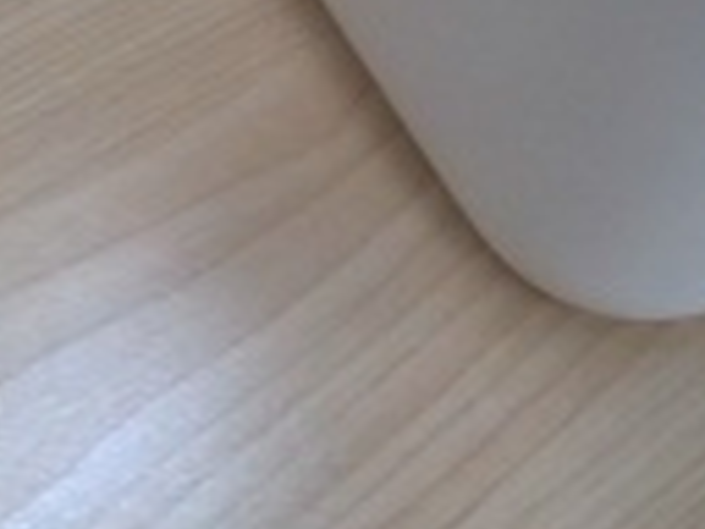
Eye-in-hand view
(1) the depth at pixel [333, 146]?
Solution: 22.1 cm
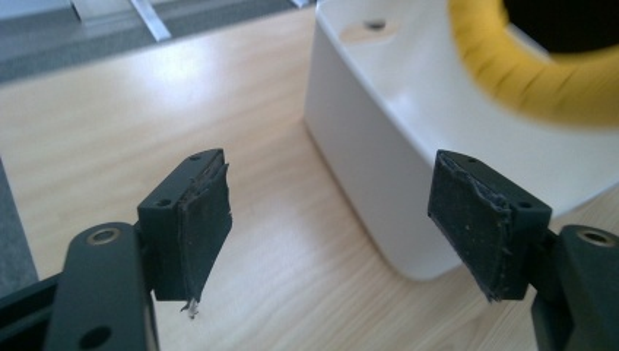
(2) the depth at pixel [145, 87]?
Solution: 39.7 cm
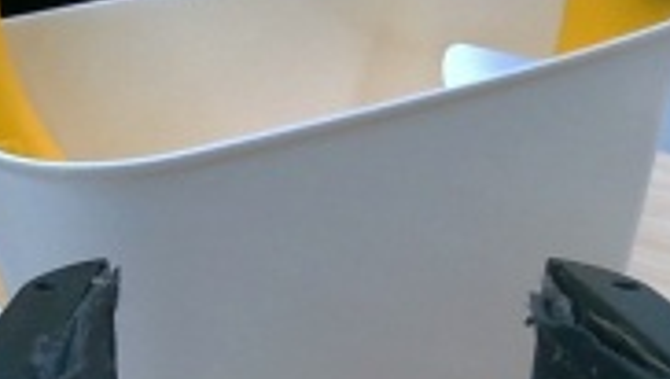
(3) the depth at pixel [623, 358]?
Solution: 8.6 cm
